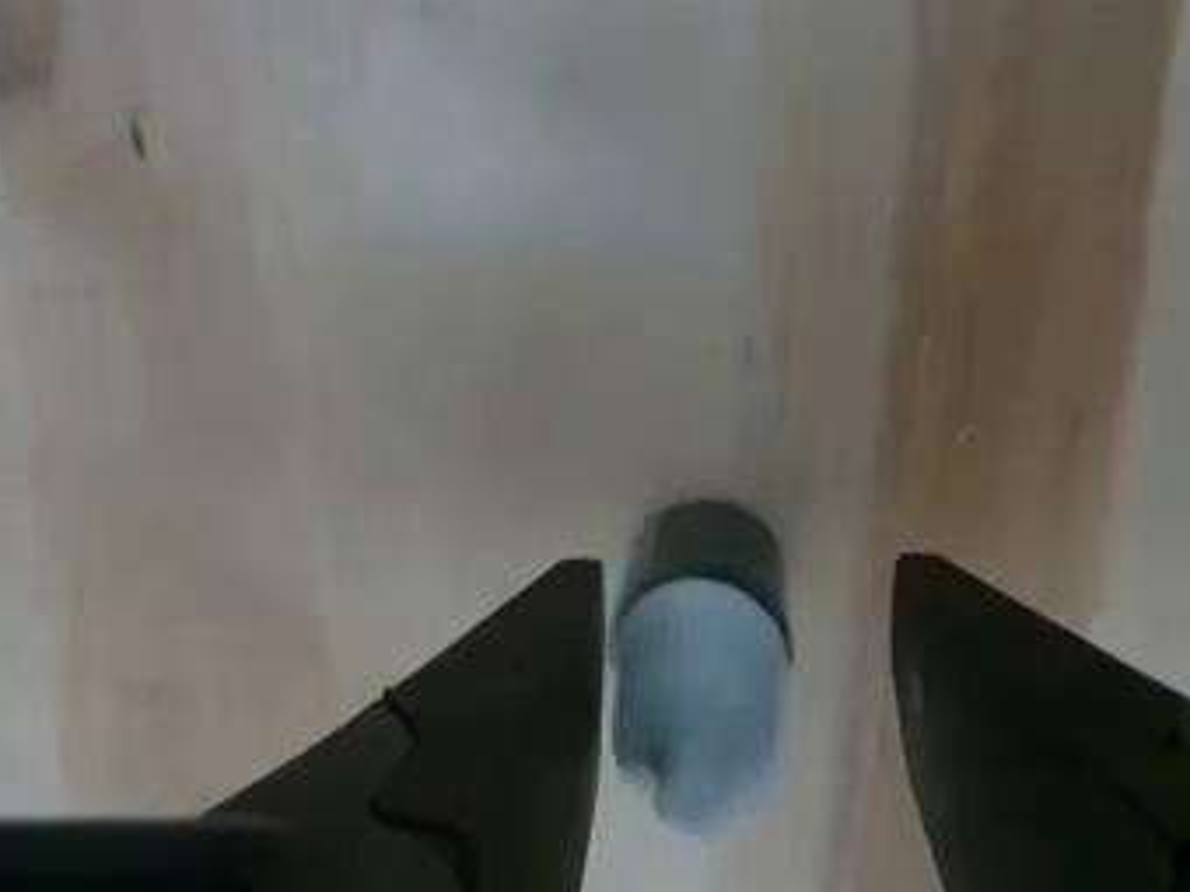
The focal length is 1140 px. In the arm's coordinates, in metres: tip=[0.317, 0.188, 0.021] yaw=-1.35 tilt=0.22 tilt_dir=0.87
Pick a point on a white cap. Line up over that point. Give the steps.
White cap: pixel (701, 694)
Spot straight below the gripper: (758, 614)
Offset right in the picture ≈ -0.004 m
Offset up in the picture ≈ -0.005 m
Picture right, in the arm's axes = (cos(yaw), sin(yaw)) = (cos(-1.35), sin(-1.35)) = (0.219, -0.976)
Picture up, in the arm's axes = (-sin(yaw), cos(yaw)) = (0.976, 0.219)
Move = offset right × picture right + offset up × picture up = -0.004 × (0.219, -0.976) + (-0.005) × (0.976, 0.219) = (-0.006, 0.003) m
Goal = tip + move = (0.317, 0.188) + (-0.006, 0.003) = (0.311, 0.191) m
Distance to move = √((-0.006)² + 0.003²) = 0.007 m
Lined up to begin with (within 0.02 m)? 0.007 < 0.02, so yes
